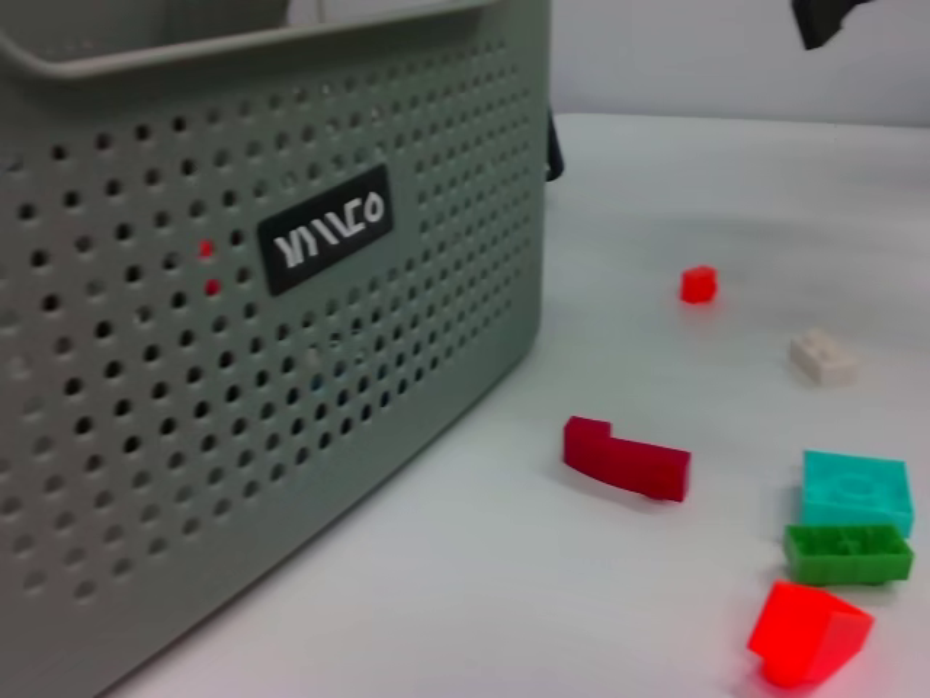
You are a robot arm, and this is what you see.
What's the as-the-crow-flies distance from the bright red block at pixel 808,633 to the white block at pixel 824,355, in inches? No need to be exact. about 7 inches
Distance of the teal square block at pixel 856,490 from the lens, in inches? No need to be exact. about 11 inches
